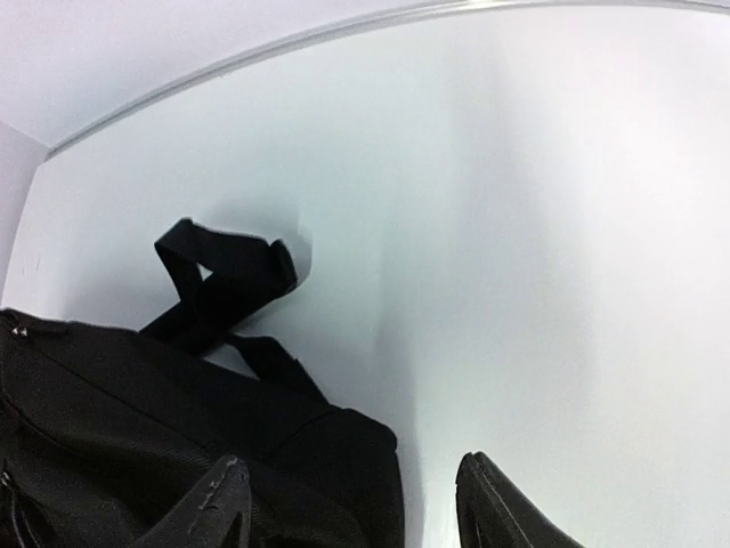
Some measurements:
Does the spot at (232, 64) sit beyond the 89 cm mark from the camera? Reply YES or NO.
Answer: NO
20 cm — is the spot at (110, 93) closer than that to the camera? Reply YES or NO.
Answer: NO
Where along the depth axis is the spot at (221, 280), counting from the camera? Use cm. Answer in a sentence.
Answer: Seen from the camera, the spot at (221, 280) lies at a depth of 25.6 cm.
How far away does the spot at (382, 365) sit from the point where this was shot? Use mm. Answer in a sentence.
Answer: Measured from the camera, the spot at (382, 365) is 220 mm away.
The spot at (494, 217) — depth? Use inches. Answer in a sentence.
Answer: The spot at (494, 217) lies at roughly 8.5 in from the camera.
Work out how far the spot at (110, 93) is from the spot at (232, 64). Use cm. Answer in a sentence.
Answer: The estimated distance from the spot at (232, 64) to the spot at (110, 93) is 22.4 cm.
